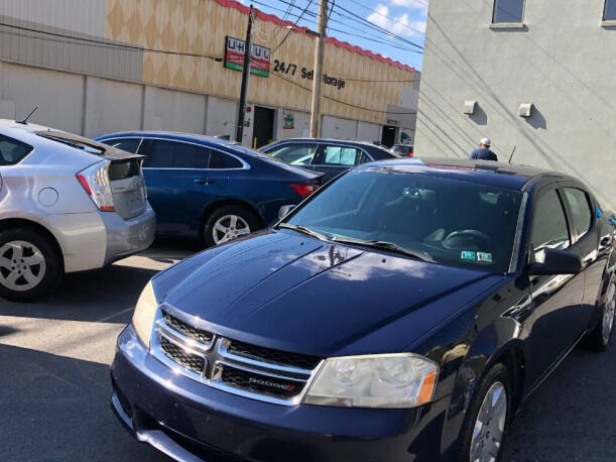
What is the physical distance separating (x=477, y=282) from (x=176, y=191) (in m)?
5.27

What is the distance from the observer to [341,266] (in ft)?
9.71

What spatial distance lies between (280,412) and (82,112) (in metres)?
30.2

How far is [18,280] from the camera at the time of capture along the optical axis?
5207 millimetres

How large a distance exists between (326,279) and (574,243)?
6.75 feet

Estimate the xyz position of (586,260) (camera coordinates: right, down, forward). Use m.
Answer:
(1.89, 0.20, 4.03)

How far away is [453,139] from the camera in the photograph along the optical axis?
16650 millimetres

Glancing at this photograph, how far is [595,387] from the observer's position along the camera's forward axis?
4131 mm

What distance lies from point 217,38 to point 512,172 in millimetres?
33869

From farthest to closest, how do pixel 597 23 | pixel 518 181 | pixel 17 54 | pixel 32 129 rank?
pixel 17 54 → pixel 597 23 → pixel 32 129 → pixel 518 181

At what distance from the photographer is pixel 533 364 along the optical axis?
10.4ft

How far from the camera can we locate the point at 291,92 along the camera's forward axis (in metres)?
41.2

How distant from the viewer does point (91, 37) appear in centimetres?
2897

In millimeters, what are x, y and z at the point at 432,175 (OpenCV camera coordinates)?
(796, -359, 3806)

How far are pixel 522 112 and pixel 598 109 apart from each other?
1.82m

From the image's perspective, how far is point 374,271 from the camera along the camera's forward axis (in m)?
2.90

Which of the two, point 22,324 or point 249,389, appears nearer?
point 249,389

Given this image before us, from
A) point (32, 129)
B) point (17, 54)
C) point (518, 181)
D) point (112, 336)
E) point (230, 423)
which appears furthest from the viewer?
point (17, 54)

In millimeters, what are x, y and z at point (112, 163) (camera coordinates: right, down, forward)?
(-1768, -610, 5480)

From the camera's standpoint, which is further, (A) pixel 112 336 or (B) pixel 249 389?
(A) pixel 112 336

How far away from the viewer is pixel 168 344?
2.62 m

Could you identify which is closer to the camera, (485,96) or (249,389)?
(249,389)

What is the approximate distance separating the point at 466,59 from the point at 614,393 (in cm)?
1351
